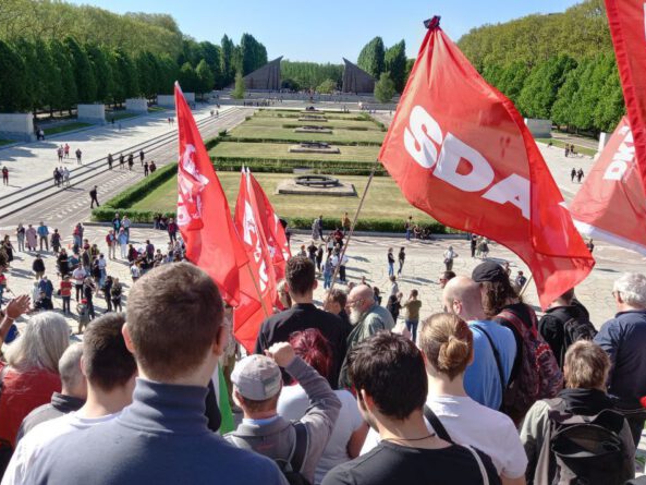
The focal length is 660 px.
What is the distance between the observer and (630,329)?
197 inches

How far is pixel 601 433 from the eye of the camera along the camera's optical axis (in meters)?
3.61

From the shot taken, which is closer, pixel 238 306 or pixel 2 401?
pixel 2 401

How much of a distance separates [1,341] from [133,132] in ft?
199

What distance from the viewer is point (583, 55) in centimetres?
7756

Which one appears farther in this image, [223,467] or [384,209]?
[384,209]

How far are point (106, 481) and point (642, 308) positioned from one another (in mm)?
4616

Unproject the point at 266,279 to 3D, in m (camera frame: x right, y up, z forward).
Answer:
(-0.60, -0.39, 6.89)

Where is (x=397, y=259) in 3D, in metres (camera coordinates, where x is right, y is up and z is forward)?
(2.66, -0.63, 23.65)

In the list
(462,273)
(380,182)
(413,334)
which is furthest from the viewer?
(380,182)

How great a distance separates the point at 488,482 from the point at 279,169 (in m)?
39.5

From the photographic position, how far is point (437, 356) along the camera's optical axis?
311 centimetres

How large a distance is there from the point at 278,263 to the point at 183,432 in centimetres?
687

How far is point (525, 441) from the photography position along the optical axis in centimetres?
385

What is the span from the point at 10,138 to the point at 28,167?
12871 millimetres

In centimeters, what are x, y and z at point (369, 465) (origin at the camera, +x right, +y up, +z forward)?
(17, -80, 236)

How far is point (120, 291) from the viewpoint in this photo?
15714 mm

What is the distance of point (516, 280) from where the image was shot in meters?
16.8

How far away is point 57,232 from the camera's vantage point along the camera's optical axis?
71.9ft

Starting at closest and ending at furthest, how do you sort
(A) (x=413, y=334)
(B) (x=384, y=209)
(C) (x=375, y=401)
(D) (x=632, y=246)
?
(C) (x=375, y=401)
(D) (x=632, y=246)
(A) (x=413, y=334)
(B) (x=384, y=209)

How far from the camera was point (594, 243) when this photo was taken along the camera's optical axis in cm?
2705

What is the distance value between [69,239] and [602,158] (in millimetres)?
21739
